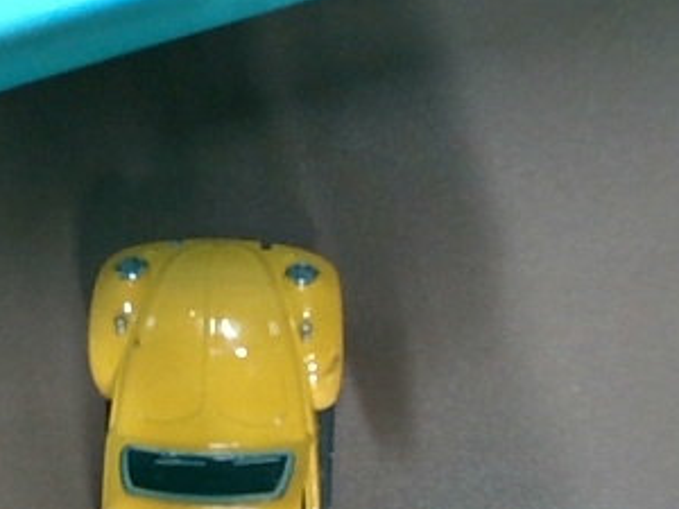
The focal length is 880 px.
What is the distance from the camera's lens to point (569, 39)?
6.79 inches

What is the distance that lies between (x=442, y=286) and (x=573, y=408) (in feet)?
0.124

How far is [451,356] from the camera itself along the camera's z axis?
0.594 ft

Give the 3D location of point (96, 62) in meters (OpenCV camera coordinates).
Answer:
(-0.047, -0.037, 0.168)

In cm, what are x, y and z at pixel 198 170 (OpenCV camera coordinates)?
(-2.8, -1.6, 17.3)

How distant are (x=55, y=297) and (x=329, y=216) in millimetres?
58

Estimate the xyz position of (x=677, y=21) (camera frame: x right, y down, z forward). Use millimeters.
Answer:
(64, -44, 173)

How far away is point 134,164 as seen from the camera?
17.3cm

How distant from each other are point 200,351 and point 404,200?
0.168ft

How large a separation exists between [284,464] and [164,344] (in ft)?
0.099

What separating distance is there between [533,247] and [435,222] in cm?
2.0

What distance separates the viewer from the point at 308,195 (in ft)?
0.574

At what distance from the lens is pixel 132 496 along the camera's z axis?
0.152 metres

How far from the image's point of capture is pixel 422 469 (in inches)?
7.26

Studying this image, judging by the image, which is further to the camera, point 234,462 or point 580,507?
point 580,507

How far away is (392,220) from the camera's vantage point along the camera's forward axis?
0.579 feet

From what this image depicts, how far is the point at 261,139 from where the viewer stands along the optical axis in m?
0.173

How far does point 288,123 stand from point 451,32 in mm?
35

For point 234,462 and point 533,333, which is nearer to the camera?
point 234,462

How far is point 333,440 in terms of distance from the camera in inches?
7.20
